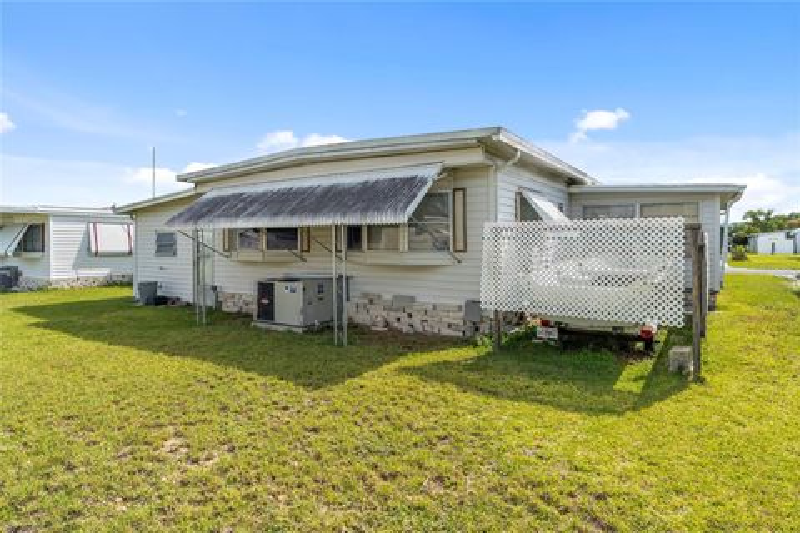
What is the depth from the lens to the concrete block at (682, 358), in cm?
523.4
